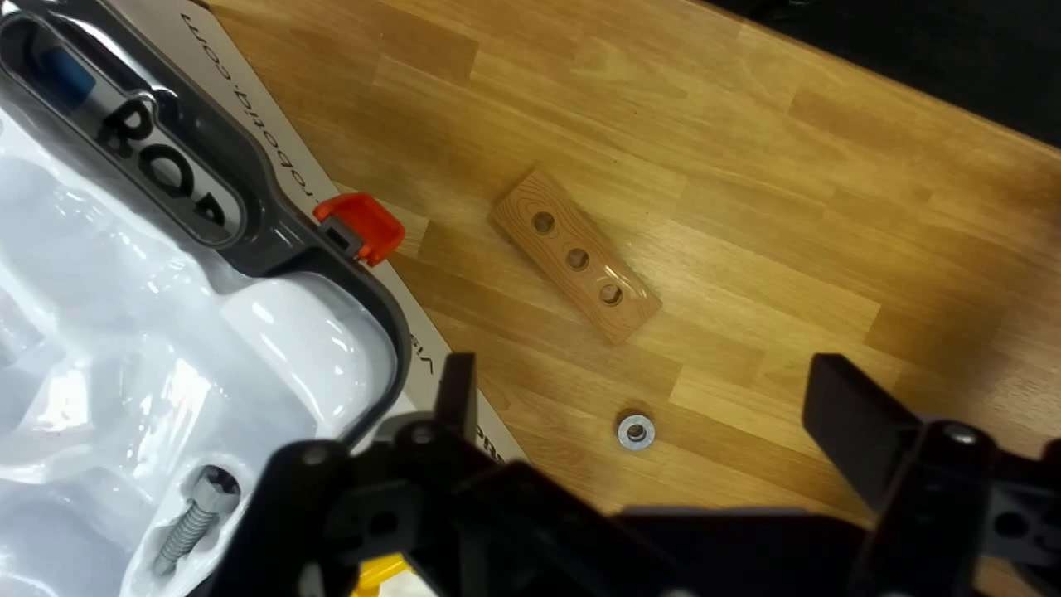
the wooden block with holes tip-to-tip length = 11.4 cm.
